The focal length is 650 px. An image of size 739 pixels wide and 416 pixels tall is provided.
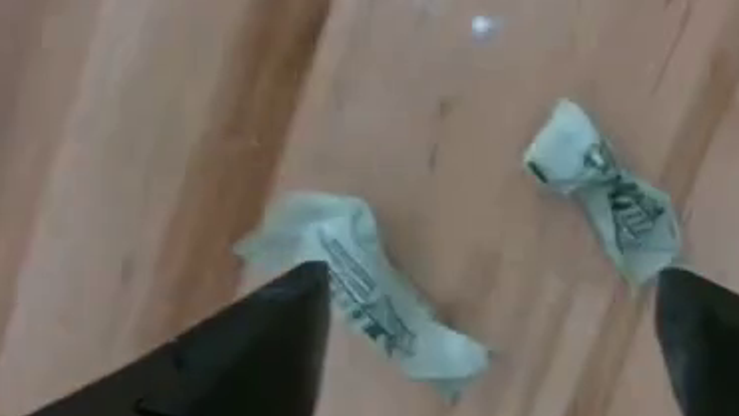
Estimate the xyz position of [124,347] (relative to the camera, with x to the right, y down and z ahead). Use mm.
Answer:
(-54, 31, 151)

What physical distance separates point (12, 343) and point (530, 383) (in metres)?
0.119

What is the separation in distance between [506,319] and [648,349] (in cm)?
4.0

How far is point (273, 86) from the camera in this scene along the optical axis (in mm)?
141

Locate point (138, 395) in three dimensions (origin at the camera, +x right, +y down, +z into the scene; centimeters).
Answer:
(-2.2, 1.8, 6.6)

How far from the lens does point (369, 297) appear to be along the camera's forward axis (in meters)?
0.146

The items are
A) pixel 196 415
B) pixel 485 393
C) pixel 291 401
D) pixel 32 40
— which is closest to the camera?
pixel 196 415

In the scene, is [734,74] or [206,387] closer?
[206,387]

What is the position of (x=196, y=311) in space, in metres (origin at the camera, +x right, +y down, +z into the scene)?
(-0.038, 0.023, 0.151)

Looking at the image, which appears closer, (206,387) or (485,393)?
(206,387)

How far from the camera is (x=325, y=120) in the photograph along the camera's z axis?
143mm

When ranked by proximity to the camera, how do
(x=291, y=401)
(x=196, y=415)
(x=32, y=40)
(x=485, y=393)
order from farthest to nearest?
1. (x=485, y=393)
2. (x=32, y=40)
3. (x=291, y=401)
4. (x=196, y=415)

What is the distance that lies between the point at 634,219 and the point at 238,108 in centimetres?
9.5

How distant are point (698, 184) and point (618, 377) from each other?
54 mm

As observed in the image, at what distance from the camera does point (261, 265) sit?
150 mm

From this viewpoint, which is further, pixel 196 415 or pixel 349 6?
pixel 349 6

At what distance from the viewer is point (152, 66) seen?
13.9 centimetres

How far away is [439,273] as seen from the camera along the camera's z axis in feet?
0.502

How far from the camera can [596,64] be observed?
14.5 centimetres

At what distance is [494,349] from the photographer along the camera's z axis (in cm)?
15.8

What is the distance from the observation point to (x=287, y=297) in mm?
92

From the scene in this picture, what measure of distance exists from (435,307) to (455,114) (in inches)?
1.82

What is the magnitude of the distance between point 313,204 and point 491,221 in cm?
4.1
